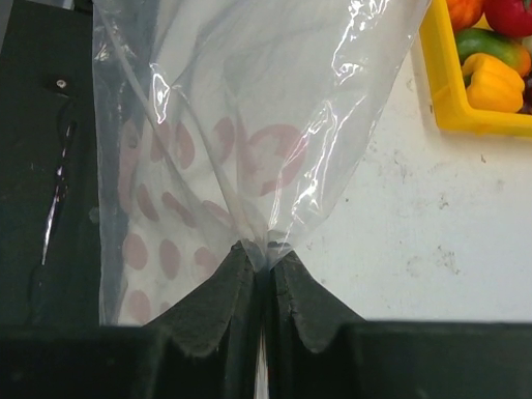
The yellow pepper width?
7.4 cm
